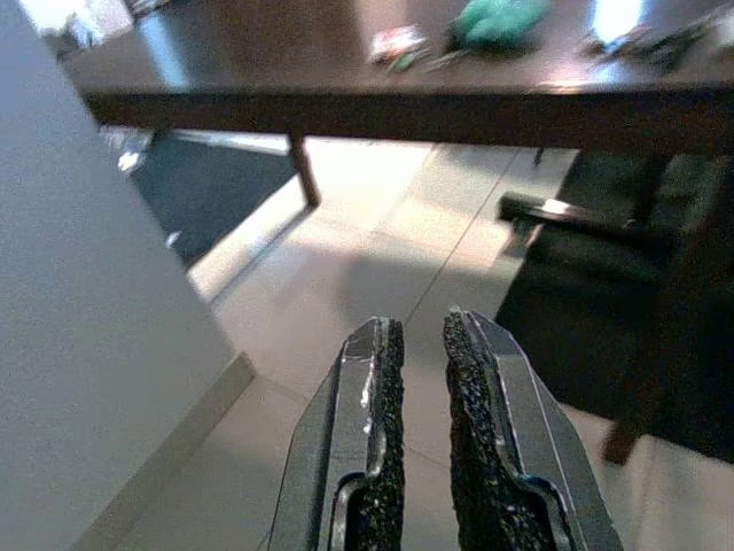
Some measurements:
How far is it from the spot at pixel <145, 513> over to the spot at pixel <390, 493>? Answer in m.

1.002 m

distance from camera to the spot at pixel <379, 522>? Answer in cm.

6.4 cm

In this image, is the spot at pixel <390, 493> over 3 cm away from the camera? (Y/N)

Y

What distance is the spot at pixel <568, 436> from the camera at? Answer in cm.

7.0 cm

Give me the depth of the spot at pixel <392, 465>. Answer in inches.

2.8 in

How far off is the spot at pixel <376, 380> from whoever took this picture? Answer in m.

0.082 m

